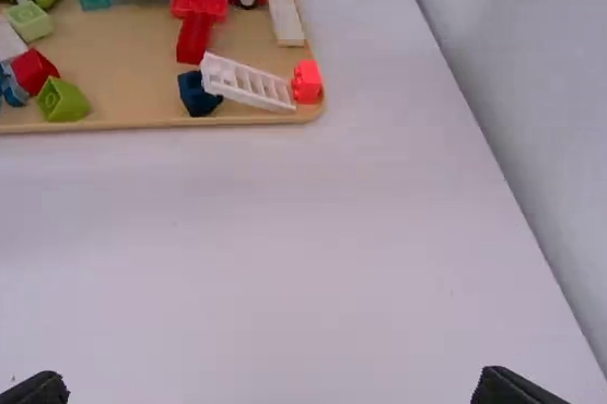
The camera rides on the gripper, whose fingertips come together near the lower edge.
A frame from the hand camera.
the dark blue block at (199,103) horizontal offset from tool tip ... left by 7 centimetres
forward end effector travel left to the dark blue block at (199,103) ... 36 centimetres
